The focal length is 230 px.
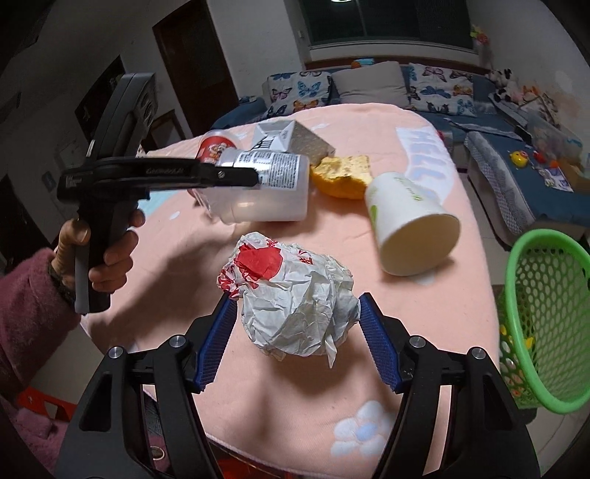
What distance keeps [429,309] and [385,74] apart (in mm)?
2000

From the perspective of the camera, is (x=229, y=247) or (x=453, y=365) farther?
(x=229, y=247)

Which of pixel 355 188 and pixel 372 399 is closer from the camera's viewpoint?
pixel 372 399

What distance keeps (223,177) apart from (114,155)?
0.096 metres

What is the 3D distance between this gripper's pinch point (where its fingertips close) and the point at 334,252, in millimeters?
98

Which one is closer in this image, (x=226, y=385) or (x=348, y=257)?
(x=226, y=385)

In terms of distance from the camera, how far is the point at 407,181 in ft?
0.608

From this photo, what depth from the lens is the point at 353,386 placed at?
12.9 centimetres

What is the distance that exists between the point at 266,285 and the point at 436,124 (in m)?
1.643

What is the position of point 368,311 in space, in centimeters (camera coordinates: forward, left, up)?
(10.2, -3.4, -3.5)

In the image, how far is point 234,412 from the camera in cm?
12.8

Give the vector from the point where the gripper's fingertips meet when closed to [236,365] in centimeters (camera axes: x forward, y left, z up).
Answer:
(2.7, 4.9, -6.5)

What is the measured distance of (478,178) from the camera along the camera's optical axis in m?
1.026

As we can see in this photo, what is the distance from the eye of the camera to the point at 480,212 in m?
1.002

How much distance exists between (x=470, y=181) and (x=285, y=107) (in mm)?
1578

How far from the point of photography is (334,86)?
166.4 centimetres

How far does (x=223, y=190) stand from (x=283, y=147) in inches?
3.15

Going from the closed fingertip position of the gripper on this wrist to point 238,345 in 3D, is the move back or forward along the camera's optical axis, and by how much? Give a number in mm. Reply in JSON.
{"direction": "forward", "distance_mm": 40}

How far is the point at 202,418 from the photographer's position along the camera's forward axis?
125 millimetres

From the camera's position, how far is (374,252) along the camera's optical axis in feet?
0.680

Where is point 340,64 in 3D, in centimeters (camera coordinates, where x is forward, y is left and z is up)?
(172.8, -42.5, 170.9)

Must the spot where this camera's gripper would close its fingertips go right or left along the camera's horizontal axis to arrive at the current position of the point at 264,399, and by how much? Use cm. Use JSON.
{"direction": "left", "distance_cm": 2.5}

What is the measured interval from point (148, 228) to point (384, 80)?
195.9 cm

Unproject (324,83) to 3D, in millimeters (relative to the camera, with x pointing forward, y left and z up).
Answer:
(1620, -235, 1324)

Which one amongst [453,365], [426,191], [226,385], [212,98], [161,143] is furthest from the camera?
[161,143]

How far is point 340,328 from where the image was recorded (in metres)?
0.104

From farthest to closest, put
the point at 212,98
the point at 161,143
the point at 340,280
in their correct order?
the point at 161,143
the point at 212,98
the point at 340,280
